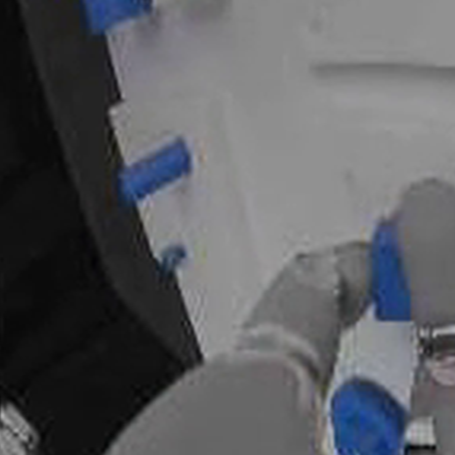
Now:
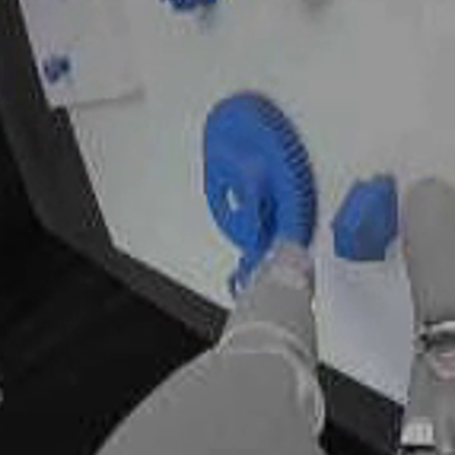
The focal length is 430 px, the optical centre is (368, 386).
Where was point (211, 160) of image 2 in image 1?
[342, 424]
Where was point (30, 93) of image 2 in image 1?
[118, 205]
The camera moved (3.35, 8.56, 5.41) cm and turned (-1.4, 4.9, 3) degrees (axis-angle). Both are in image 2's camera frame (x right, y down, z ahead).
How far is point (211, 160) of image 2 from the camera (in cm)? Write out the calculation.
Same point in image 1: (342, 424)
Lens distortion: too large to triangulate
Depth ≈ 16.1 cm
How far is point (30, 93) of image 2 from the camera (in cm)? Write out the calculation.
Same point in image 1: (118, 205)
Lens distortion: too large to triangulate
Depth ≈ 30.8 cm
